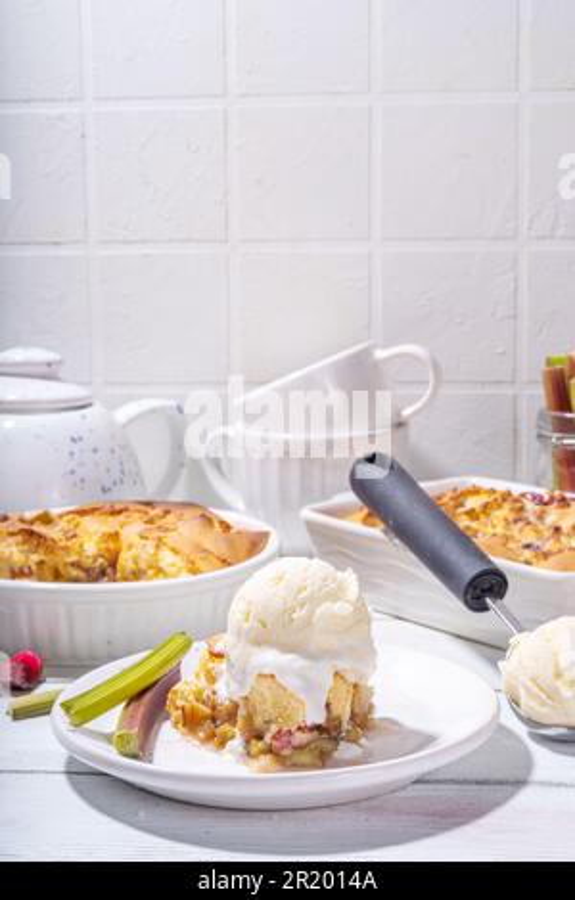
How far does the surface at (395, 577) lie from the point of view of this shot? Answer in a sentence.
It's 1.109 metres away.
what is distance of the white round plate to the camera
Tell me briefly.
0.805 metres.
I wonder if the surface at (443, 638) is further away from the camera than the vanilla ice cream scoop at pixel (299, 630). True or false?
True
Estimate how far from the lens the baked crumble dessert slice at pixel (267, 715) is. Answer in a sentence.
It's 0.858 metres away.
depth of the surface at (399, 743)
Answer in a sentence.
I'd estimate 0.869 metres.
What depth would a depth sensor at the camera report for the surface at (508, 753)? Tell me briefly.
0.895 metres.
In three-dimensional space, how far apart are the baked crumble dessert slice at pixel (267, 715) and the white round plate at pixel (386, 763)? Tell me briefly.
Approximately 0.075 metres.
